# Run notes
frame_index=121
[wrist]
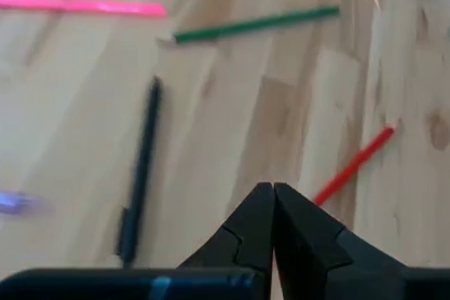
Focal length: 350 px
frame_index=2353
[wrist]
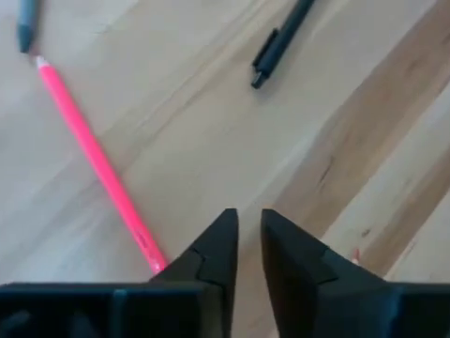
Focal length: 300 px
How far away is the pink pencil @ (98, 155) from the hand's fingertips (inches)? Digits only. 4.0
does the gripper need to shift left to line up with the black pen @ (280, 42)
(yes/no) No.
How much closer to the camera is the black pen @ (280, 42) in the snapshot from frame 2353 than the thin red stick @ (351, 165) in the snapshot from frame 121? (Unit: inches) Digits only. 2.8
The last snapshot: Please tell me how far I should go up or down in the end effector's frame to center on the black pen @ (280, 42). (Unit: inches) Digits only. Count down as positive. -2.6
